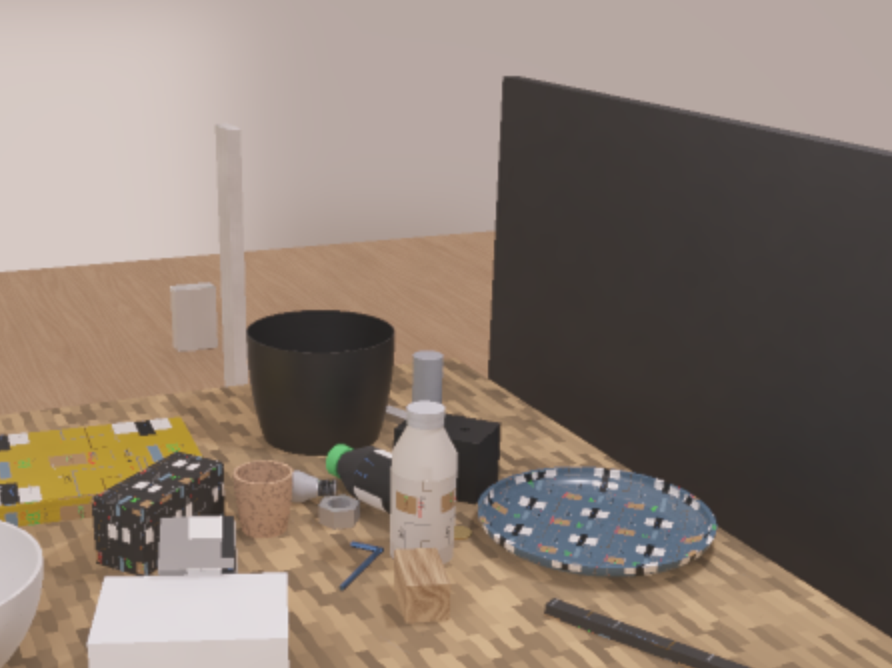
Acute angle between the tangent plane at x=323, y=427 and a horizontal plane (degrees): 79°
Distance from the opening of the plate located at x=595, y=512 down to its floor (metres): 0.018 meters
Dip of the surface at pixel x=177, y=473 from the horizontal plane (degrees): 1°
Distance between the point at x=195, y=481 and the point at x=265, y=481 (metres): 0.078 meters
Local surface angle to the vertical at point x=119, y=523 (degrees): 0°
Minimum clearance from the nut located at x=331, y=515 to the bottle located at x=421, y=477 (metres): 0.047 meters
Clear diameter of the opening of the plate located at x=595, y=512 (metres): 0.194 meters
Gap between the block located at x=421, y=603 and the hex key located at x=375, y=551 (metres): 0.030 meters
